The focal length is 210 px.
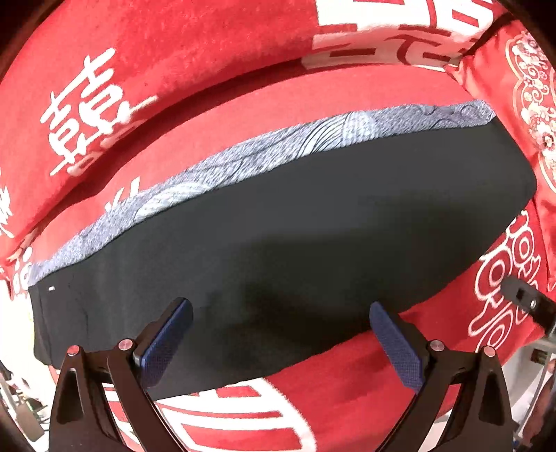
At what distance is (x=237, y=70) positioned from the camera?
189 mm

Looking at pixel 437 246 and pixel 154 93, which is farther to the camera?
pixel 154 93

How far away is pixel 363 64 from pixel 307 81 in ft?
0.346

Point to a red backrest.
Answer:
(173, 52)

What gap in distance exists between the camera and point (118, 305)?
171 mm

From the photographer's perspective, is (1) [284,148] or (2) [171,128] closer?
(1) [284,148]

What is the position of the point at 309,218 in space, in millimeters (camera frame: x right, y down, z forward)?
(22, -14, 158)

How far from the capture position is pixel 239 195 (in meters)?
0.169

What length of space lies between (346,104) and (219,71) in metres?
0.148

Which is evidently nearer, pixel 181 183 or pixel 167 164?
pixel 181 183

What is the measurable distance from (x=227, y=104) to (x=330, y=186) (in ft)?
0.565

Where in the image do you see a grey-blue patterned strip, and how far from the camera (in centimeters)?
(264, 156), 16.9 centimeters

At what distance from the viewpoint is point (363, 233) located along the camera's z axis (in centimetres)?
14.9

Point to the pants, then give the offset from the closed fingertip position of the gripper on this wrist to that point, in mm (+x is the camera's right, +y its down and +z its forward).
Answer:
(295, 236), offset (11, -35, 24)

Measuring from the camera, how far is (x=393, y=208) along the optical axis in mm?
152

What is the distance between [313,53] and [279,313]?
313 millimetres

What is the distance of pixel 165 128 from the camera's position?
231mm

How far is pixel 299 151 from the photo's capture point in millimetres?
167

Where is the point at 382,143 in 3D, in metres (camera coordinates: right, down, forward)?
(0.093, -0.085, 0.165)

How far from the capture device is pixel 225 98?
0.739ft
